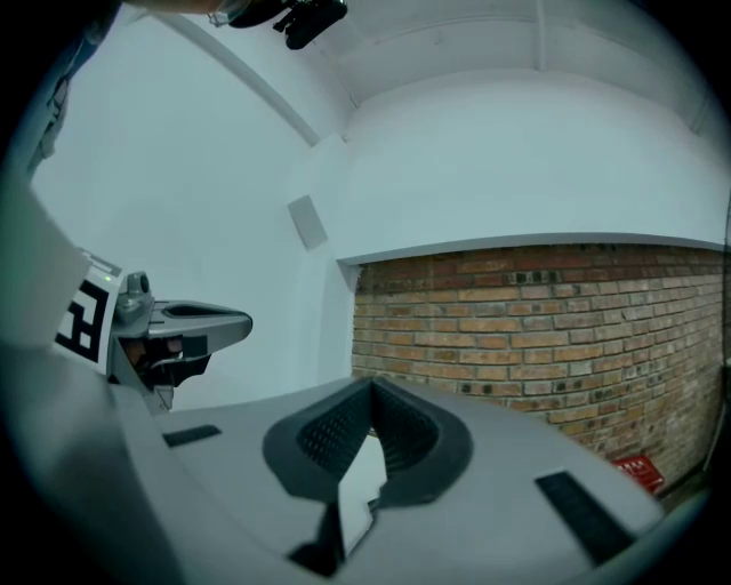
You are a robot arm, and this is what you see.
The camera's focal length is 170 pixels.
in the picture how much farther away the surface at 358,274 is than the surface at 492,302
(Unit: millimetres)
317 mm.
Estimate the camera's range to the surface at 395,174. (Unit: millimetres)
729 mm.
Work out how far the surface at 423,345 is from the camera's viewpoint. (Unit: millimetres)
666 mm.
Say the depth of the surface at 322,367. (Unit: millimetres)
665 mm.
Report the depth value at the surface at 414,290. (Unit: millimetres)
735 mm.
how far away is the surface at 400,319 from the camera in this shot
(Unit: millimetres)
737 mm.
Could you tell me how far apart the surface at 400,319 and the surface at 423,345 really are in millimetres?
147 mm.
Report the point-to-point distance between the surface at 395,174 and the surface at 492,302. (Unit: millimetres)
712 mm.
